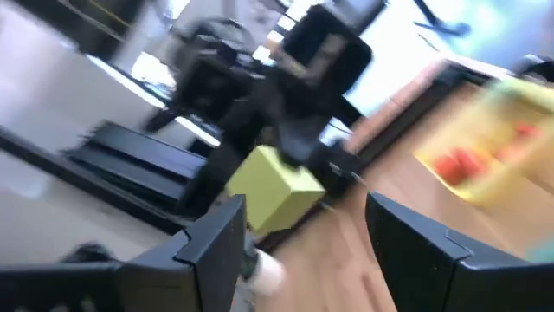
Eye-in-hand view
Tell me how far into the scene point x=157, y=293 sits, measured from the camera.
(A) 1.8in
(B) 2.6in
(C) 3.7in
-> A
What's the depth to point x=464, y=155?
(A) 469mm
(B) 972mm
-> A
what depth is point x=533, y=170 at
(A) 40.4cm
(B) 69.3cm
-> A
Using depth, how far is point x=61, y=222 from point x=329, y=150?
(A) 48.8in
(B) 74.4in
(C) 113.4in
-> C
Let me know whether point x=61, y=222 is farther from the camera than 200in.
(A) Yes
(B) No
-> B
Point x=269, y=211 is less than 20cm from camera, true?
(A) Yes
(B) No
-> A
